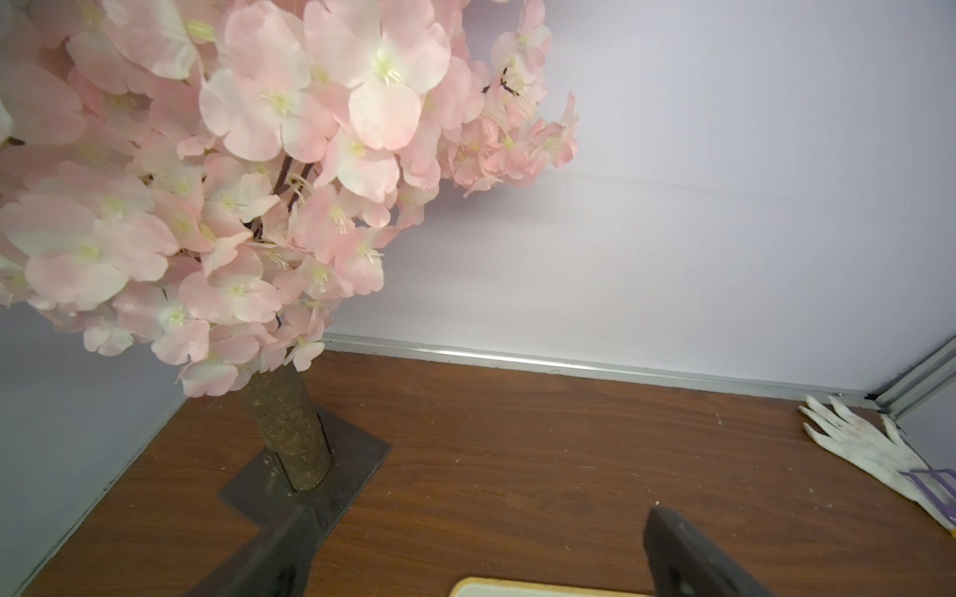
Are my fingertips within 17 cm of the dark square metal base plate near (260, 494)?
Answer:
Nope
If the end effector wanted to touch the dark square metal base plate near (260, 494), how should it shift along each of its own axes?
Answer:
Left by 24.6 cm / down by 25.3 cm / forward by 19.0 cm
